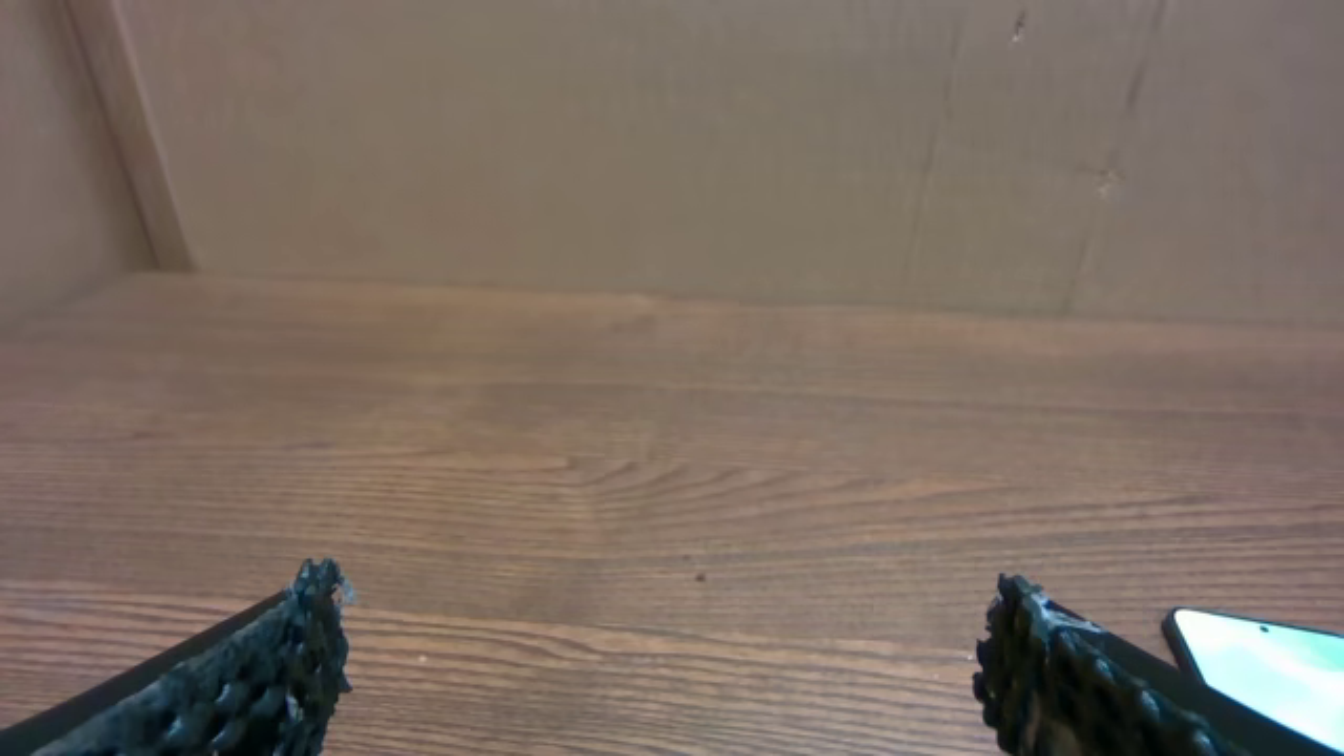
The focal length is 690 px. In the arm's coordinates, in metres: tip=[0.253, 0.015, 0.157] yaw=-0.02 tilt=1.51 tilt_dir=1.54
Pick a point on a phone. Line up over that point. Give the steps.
Phone: pixel (1271, 662)
Spot straight below the gripper: below the image
Error right in the image ≈ 0.260 m
Error up in the image ≈ 0.122 m
Image right, in the arm's axes = (cos(yaw), sin(yaw)) = (cos(-0.02), sin(-0.02)) = (1.000, -0.020)
Image up, in the arm's axes = (-sin(yaw), cos(yaw)) = (0.020, 1.000)
Move = error right · image right + error up · image up = 0.260 · (1.000, -0.020) + 0.122 · (0.020, 1.000) = (0.262, 0.117) m
New position = tip + move = (0.253, 0.015) + (0.262, 0.117) = (0.515, 0.132) m
Length of the move = √(0.262² + 0.117²) = 0.287 m
Already lined up (within 0.02 m)? 0.287 ≥ 0.02, so no
